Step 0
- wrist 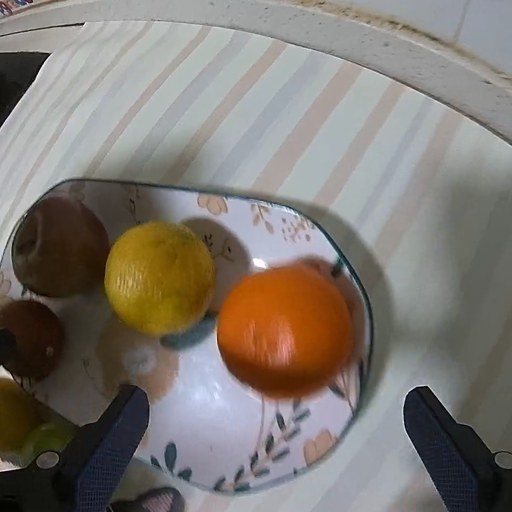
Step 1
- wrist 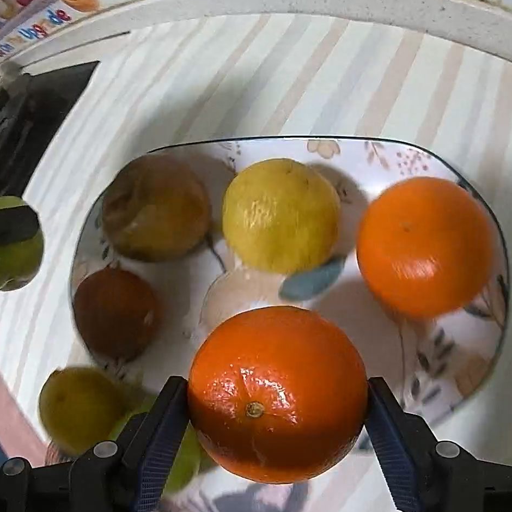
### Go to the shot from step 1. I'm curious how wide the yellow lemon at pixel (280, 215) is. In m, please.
My estimate is 0.05 metres.

